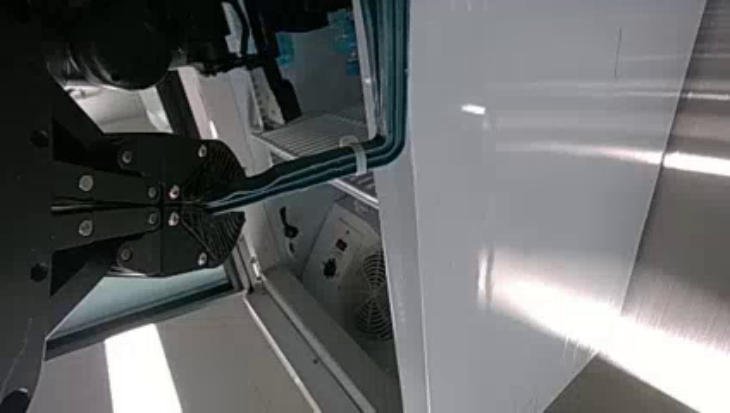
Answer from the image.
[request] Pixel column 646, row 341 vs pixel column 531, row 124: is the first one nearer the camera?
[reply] No.
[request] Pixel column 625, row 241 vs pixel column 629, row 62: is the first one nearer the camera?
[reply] No.
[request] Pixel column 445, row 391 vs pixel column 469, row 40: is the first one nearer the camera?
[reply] No.
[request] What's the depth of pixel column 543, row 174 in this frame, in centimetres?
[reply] Pixel column 543, row 174 sits about 33.6 centimeters away.
